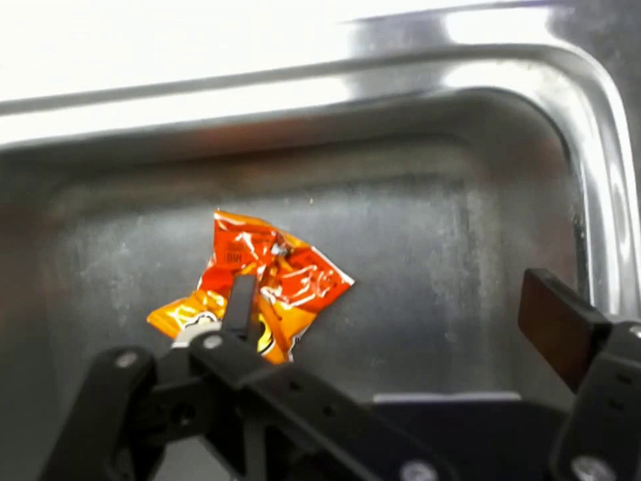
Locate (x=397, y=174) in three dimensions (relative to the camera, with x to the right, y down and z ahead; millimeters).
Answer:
(59, -51, 377)

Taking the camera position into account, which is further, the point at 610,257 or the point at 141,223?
the point at 141,223

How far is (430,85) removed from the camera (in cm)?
25.4

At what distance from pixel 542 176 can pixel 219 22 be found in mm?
202

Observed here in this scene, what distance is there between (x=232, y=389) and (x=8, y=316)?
0.974ft

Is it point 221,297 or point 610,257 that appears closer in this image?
point 610,257

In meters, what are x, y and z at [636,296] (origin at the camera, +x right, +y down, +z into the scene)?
(0.164, 0.029, 0.263)

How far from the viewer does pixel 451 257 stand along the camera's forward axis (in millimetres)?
387

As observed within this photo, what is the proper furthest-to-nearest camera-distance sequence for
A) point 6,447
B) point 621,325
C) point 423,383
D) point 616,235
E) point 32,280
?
point 423,383 > point 32,280 > point 6,447 > point 616,235 > point 621,325

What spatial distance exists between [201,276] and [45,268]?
11.8cm

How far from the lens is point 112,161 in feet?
1.064

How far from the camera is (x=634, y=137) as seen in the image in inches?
10.07

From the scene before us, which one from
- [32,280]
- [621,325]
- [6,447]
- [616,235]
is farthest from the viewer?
[32,280]

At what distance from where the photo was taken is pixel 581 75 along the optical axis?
0.831 feet

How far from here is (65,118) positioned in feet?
0.831

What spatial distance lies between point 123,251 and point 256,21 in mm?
219

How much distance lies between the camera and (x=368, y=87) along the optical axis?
0.831ft

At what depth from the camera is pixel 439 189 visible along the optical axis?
0.380 meters

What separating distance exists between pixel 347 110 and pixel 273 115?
0.130 feet

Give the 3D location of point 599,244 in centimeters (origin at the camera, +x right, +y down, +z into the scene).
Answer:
(14.6, 0.2, 26.4)

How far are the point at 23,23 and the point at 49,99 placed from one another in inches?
1.68

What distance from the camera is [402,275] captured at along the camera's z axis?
0.389m

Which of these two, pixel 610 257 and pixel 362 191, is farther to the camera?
pixel 362 191
